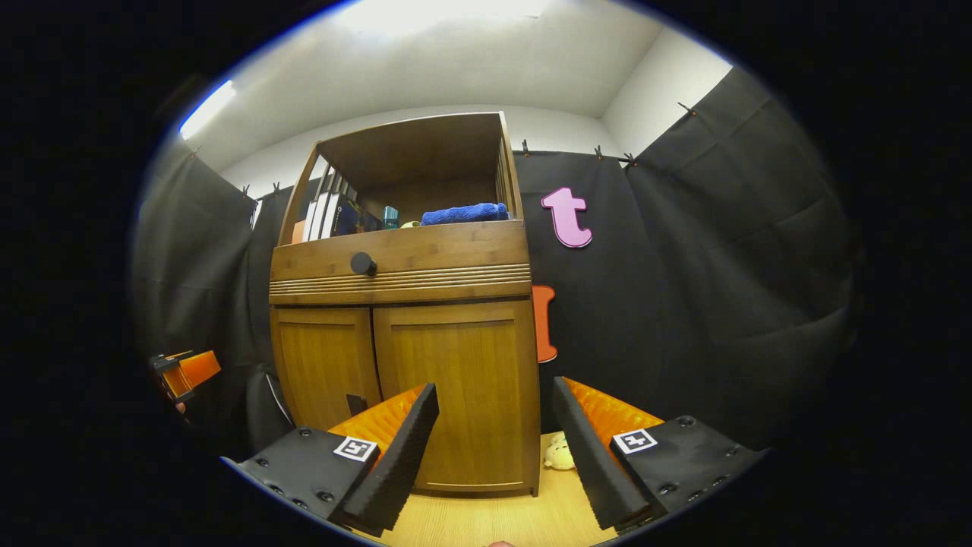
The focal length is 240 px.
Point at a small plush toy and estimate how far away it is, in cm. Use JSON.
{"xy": [558, 453], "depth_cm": 57.1}
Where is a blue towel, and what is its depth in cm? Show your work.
Pixel: (464, 213)
Edges: (422, 216), (507, 210)
Apparent span = √((507 - 422)² + (216 - 210)²) = 85 px
True span ≈ 17.8 cm
Distance from the camera = focal length × true span / apparent span = 240 × 17.8 / 85 = 50.3 cm
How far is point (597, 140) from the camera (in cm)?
179.3
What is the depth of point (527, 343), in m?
0.400
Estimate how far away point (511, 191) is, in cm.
50.5
